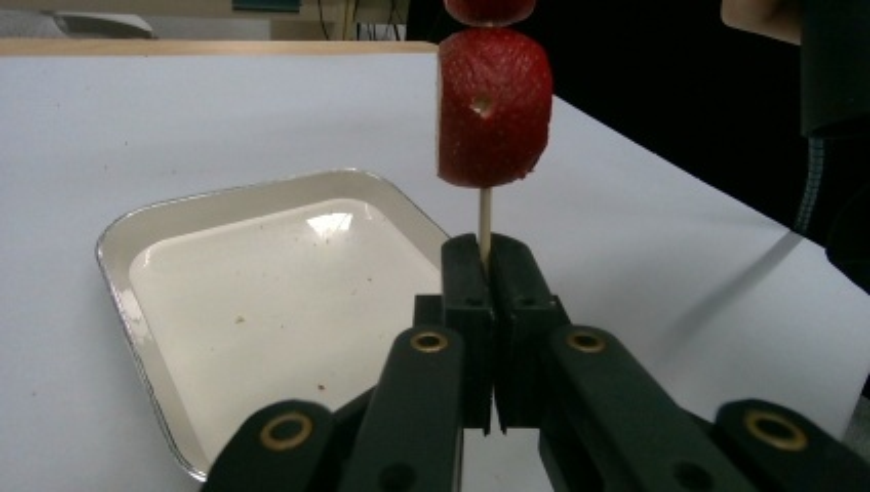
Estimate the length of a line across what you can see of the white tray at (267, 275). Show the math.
Physical span ≈ 15.1 cm
Edges: (134, 359), (441, 233)
Span in the image = √((441 − 134)² + (359 − 233)²) = 332 px
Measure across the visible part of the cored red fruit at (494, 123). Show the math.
Physical span ≈ 2.9 cm
Edges: (494, 29), (494, 185)
Span in the image = 185 − 29 = 156 px
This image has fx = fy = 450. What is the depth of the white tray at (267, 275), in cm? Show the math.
Distance = focal length × physical span / span in the image = 450 × 15.1 / 332 = 20.5 cm
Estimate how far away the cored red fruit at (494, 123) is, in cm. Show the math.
Distance = focal length × physical span / span in the image = 450 × 2.9 / 156 = 8.4 cm
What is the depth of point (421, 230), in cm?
25.4
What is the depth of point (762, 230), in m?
0.382
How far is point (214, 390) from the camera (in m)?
0.167
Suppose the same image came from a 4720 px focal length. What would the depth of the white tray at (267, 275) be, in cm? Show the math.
Distance = focal length × physical span / span in the image = 4720 × 15.1 / 332 = 214.7 cm
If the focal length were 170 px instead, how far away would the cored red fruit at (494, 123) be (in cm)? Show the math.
Distance = focal length × physical span / span in the image = 170 × 2.9 / 156 = 3.2 cm
